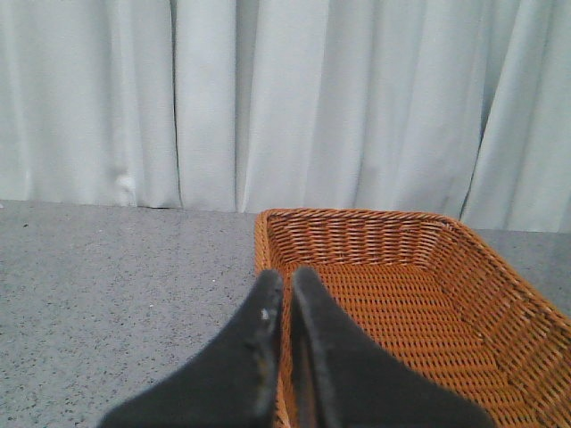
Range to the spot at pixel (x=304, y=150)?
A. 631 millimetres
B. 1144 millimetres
A
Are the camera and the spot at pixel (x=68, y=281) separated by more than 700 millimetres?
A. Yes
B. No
B
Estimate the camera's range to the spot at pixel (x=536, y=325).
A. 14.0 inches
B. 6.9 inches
A
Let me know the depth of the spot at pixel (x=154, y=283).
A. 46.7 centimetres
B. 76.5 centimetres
A
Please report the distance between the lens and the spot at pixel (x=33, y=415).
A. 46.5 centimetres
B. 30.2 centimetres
B
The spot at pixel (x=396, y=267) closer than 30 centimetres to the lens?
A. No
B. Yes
A
